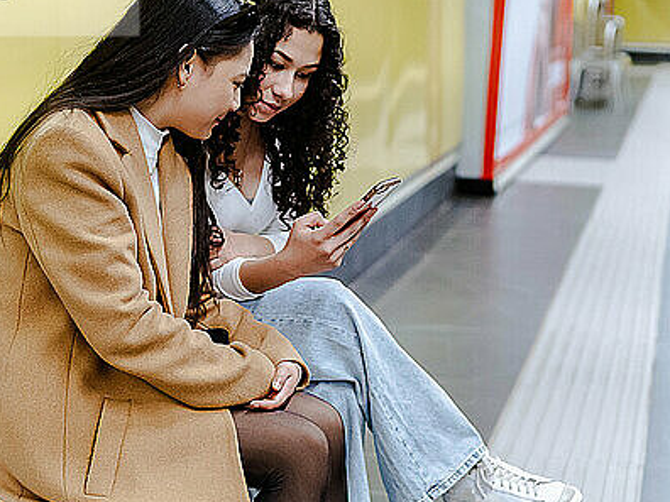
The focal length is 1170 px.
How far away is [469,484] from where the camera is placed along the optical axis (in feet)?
7.06

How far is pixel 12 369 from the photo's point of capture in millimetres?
1654

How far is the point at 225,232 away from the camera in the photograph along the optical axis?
7.54ft

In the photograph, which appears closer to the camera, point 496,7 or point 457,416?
point 457,416

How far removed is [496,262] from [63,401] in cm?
395

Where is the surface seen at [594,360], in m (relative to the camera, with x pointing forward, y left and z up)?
(4.06, -0.91, -0.38)

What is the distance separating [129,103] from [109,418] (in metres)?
0.46

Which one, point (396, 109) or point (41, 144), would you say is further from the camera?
point (396, 109)

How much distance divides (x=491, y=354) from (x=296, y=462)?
2334 millimetres

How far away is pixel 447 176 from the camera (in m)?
6.97

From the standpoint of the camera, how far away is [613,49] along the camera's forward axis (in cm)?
1372

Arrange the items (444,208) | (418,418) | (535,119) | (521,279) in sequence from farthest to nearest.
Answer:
(535,119) → (444,208) → (521,279) → (418,418)

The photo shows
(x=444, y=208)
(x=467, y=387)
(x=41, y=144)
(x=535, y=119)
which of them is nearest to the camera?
(x=41, y=144)

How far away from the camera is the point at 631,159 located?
8991 millimetres

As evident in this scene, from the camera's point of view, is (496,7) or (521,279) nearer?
(521,279)

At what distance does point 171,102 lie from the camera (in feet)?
5.77

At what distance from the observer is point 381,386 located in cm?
209

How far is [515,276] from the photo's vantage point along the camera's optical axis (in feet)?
17.1

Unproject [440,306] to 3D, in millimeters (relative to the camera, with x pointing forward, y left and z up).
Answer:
(4653, -421, -222)

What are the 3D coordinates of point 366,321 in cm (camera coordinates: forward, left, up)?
(212, -6, -13)

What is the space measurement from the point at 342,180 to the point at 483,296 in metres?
0.77

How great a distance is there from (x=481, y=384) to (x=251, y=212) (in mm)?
1646

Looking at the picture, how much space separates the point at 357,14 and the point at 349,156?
61 cm
